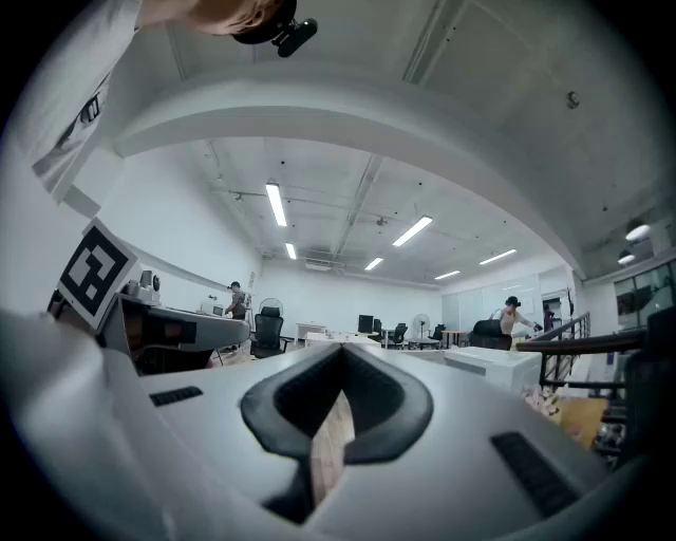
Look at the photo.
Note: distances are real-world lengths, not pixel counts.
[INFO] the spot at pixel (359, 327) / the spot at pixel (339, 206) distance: 2.83 metres
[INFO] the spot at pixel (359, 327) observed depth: 3.79 metres
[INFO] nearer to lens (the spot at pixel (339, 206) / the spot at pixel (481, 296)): the spot at pixel (339, 206)
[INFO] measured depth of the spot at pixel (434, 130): 0.77 metres
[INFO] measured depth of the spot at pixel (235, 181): 2.33 metres
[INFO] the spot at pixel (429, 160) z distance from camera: 0.82 metres
